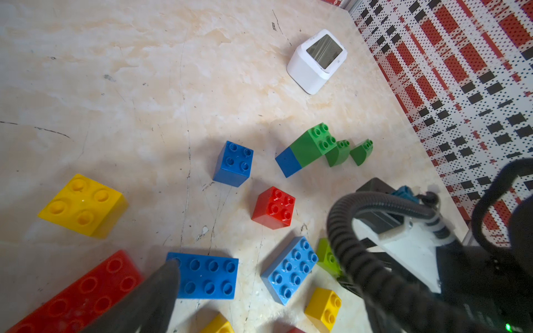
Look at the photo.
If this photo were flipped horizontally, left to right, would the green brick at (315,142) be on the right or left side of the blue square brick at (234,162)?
left
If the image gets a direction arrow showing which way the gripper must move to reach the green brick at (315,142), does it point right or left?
right
